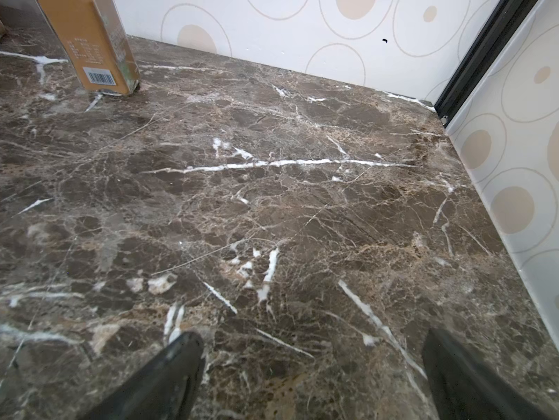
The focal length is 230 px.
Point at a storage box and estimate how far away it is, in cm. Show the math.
Position in the image: (85, 22)
Endpoints: (68, 55), (122, 26)
Span in the image = √((122 - 68)² + (55 - 26)²) = 61 px
Actual span ≈ 5.3 cm
Distance = focal length × actual span / span in the image = 230 × 5.3 / 61 = 20.0 cm
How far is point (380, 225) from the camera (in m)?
0.221
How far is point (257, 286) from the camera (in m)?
0.167
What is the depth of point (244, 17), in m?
0.344
